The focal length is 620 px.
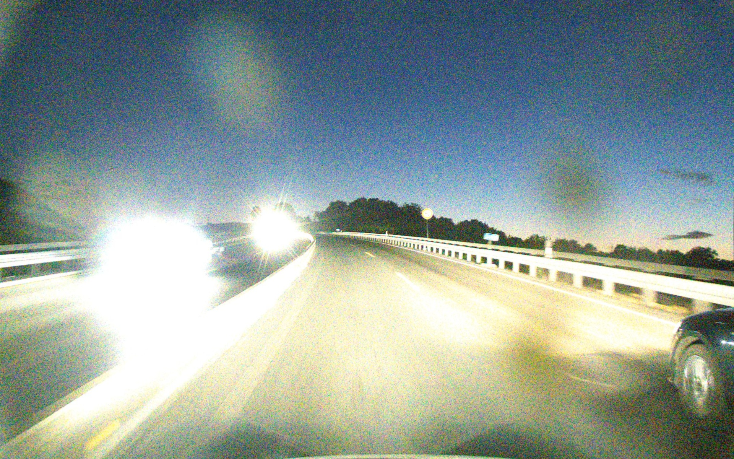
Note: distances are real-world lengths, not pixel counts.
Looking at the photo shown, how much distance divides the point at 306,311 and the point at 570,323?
182 inches

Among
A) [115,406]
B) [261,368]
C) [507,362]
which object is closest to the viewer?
[115,406]

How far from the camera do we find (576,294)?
14.7 metres

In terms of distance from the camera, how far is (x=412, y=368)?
6720 millimetres

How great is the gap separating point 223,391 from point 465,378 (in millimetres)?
2435

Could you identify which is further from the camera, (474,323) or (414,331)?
(474,323)

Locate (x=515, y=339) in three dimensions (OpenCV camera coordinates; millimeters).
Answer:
(1994, 1519, 8658)

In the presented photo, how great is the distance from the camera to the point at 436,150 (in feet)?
147

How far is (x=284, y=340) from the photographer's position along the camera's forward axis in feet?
27.4

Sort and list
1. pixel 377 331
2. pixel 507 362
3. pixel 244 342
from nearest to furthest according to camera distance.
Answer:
pixel 507 362
pixel 244 342
pixel 377 331

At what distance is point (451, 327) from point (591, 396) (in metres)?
4.03

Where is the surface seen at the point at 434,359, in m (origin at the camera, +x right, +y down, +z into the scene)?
(0.72, 1.51, 7.31)

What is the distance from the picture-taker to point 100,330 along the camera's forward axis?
9.03 metres

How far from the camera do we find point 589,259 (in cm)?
1644

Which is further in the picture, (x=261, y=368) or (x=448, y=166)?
(x=448, y=166)

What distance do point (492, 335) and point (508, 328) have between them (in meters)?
0.76

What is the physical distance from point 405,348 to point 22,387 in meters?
4.21

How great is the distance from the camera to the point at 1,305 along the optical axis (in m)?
11.6

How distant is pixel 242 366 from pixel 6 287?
1088 cm

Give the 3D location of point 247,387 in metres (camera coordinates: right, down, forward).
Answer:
(-1.22, 1.50, 6.01)

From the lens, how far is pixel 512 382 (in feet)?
20.5

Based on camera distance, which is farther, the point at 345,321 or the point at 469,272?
the point at 469,272

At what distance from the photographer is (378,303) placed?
12.5m
